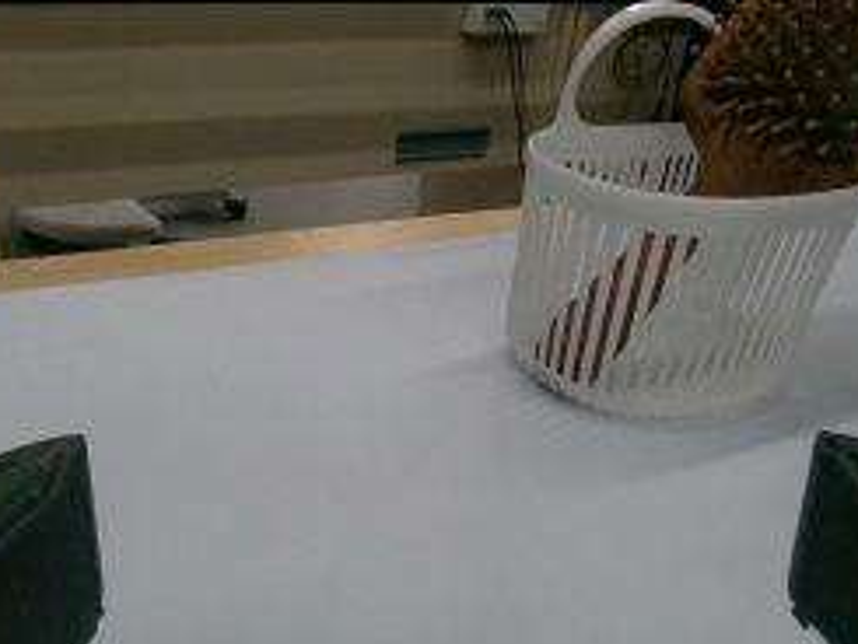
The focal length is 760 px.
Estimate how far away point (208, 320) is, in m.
0.365
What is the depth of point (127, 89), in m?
1.289
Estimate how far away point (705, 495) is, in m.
0.268
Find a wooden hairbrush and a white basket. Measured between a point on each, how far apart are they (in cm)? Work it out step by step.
Wooden hairbrush: pixel (821, 78), depth ~ 27.0 cm
White basket: pixel (674, 351), depth ~ 28.3 cm
Offset across the image ~ 10.8 cm
Depth offset = 28.3 - 27.0 = 1.3 cm
Distance = sqrt(offset across the image**2 + depth offset**2) = sqrt(10.8**2 + 1.3**2) = 10.9 cm
